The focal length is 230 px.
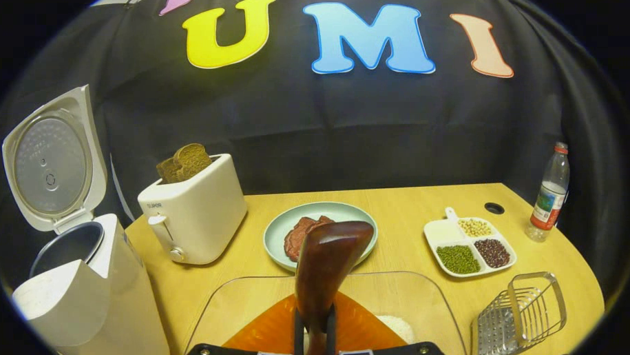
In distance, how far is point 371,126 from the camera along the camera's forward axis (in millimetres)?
578

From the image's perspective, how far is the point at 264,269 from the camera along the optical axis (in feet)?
1.073

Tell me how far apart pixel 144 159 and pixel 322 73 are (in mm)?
733

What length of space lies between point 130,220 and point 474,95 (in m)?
1.529

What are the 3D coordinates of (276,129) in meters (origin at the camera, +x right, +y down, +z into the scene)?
(-0.109, -0.158, 0.613)

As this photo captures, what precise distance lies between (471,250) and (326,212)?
0.309 m

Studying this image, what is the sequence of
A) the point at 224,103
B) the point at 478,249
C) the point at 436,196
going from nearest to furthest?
the point at 478,249 → the point at 436,196 → the point at 224,103

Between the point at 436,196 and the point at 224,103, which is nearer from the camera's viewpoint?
the point at 436,196

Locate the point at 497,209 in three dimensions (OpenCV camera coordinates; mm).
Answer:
(450, 74, 399)

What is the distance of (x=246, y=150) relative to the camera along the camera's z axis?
64.7 centimetres

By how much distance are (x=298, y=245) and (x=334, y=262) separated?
30.1 cm

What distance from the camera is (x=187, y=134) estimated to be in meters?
0.634

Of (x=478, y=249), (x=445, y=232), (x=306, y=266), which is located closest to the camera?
(x=306, y=266)

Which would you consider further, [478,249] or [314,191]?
[314,191]

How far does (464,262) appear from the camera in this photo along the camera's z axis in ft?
0.888

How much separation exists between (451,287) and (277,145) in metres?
0.574

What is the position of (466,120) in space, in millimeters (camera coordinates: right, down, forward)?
(441, -201, 517)

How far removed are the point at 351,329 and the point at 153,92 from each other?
2.898 feet

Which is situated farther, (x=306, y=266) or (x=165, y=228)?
(x=165, y=228)

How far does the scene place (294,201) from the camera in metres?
0.566

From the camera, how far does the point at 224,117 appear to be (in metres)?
0.612

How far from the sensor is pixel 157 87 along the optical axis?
56.6 cm

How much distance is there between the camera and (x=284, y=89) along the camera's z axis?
567 mm
